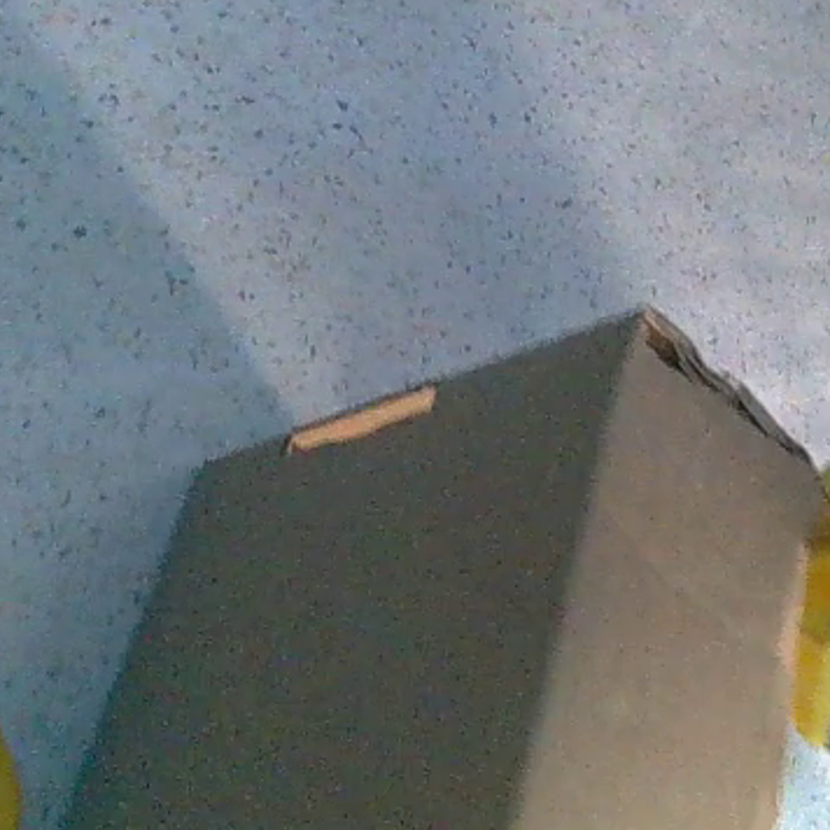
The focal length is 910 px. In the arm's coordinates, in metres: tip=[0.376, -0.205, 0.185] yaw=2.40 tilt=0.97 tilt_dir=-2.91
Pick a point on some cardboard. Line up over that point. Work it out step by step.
Cardboard: pixel (441, 733)
Spot straight below the gripper: (30, 732)
Error right in the picture ≈ 0.020 m
Error up in the picture ≈ 0.003 m
Picture right, in the arm's axes = (cos(yaw), sin(yaw)) = (cos(2.40), sin(2.40)) = (-0.737, 0.675)
Picture up, in the arm's axes = (-sin(yaw), cos(yaw)) = (-0.675, -0.737)
Move = error right × picture right + error up × picture up = 0.020 × (-0.737, 0.675) + 0.003 × (-0.675, -0.737) = (-0.017, 0.011) m
Target = tip + move = (0.376, -0.205) + (-0.017, 0.011) = (0.359, -0.194) m
Length of the move = √((-0.017)² + 0.011²) = 0.02025 m
Lined up before moving (within 0.02 m)? 0.02025 ≥ 0.02, so no
